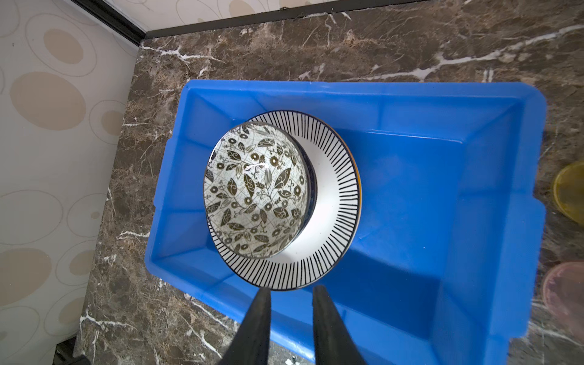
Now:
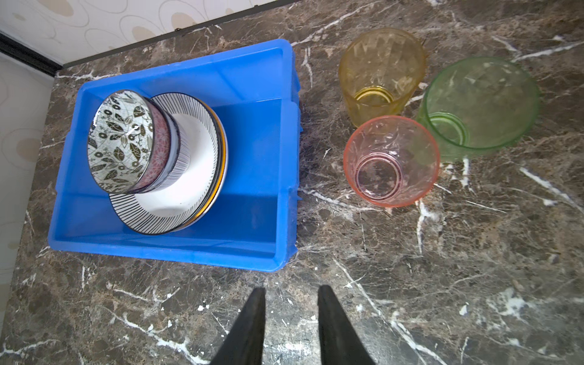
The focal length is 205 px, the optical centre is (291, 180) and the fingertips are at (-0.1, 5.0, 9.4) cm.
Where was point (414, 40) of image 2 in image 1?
out of view
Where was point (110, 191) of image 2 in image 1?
[231, 248]
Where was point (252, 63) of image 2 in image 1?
[445, 104]
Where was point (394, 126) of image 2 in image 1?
out of view
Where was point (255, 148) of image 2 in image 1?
[392, 196]
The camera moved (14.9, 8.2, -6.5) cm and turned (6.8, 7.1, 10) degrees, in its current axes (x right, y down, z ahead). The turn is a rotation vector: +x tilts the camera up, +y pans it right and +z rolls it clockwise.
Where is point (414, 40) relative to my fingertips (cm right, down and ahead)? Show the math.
In image 1: out of view, so can't triangulate
Depth ≈ 20.7 cm
Right of the camera ≈ 12.4 cm
Down from the camera ≈ -13.3 cm
Offset = (right, down, depth) - fingertips = (12.4, -13.3, 20.7) - (-0.1, 5.0, 9.4) = (12.5, -18.3, 11.3) cm
Between the fingers? no
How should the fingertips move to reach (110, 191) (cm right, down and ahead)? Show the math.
In image 1: (231, 248)
Lens distortion: small
Corrected for the turn = (231, 248) rotated by (-6.8, -7.1, -10) degrees = (215, 293)
Parallax in x = 215 - 110 = 105 px
Pixels from centre = 215 - 291 = -76 px
Depth = (focal length * move right - pixels from centre * move ahead) / parallax = (205 * 14.9 - (-76) * (-6.5)) / 105 = (3054.5 - 494) / 105 = 2560.5 / 105 = 24.4 cm
Right of the camera = (x - centre x) * depth / focal length = (110 - 291) * 24.4 / 205 = -21.5 cm
Down from the camera = (y - centre y) * depth / focal length = (191 - 180) * 24.4 / 205 = 1.3 cm
Offset = (right, down, depth) - fingertips = (-21.5, 1.3, 24.4) - (-0.1, 5.0, 9.4) = (-21.4, -3.7, 15.0) cm
Between the fingers? no
